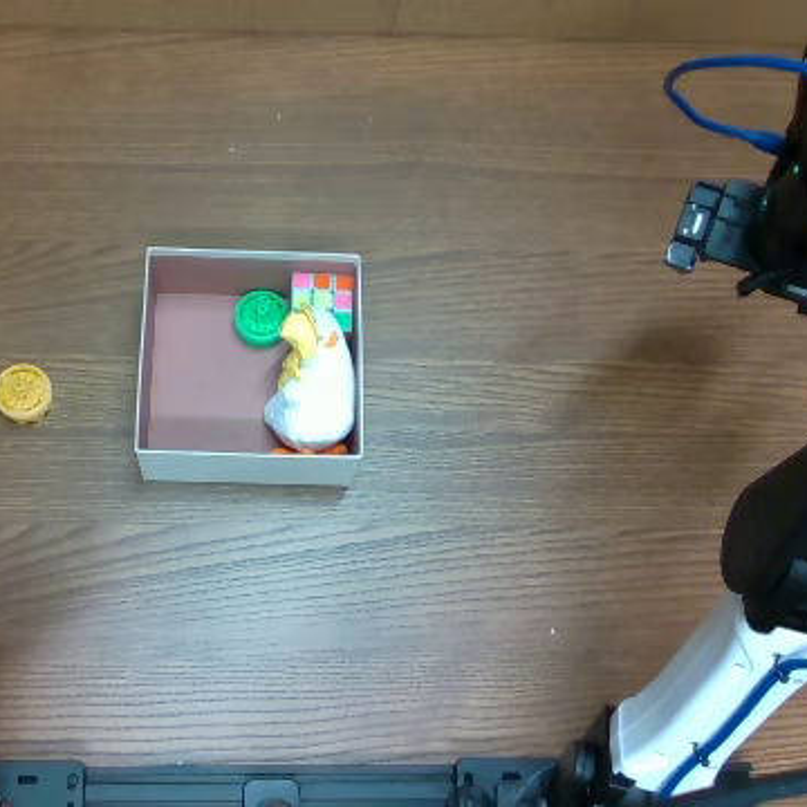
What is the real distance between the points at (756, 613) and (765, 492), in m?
0.064
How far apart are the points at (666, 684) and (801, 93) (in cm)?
39.4
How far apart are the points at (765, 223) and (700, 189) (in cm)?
8.4
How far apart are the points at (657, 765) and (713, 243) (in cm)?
36.4
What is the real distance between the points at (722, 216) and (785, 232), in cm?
6.8
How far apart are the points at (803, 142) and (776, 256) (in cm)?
12.7
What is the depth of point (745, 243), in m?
0.734
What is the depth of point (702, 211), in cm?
76.6
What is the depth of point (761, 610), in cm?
53.6
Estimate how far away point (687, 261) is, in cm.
76.4
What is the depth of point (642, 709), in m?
0.680
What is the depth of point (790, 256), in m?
0.699
